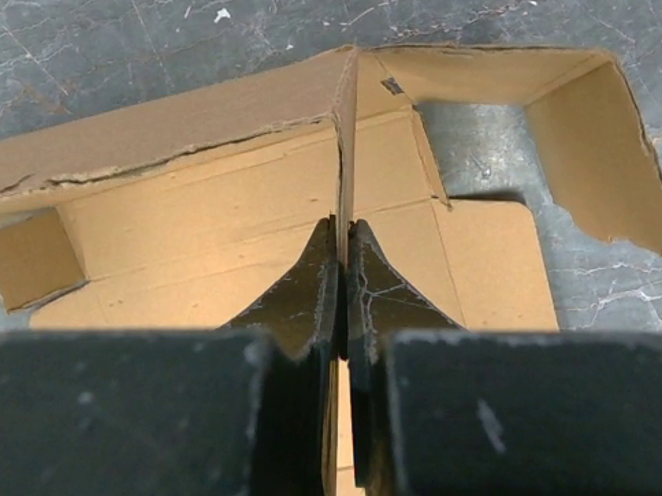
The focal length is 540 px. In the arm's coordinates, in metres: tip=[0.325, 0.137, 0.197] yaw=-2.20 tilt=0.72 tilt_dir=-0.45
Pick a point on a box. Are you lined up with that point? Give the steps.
Box: at (157, 212)
Spot straight below the gripper: (393, 146)
Gap right in the image ≈ -0.160 m
Gap up in the image ≈ -0.049 m
Image right, in the arm's axes = (cos(yaw), sin(yaw)) = (cos(-2.20), sin(-2.20)) = (-0.589, -0.808)
Image up, in the arm's axes = (-sin(yaw), cos(yaw)) = (0.808, -0.589)
Move = gap right × image right + gap up × image up = -0.160 × (-0.589, -0.808) + (-0.049) × (0.808, -0.589) = (0.055, 0.158) m
Goal = tip + move = (0.325, 0.137) + (0.055, 0.158) = (0.380, 0.295) m
Length of the move = √(0.055² + 0.158²) = 0.167 m
Lined up (within 0.02 m)? 0.167 ≥ 0.02, so no
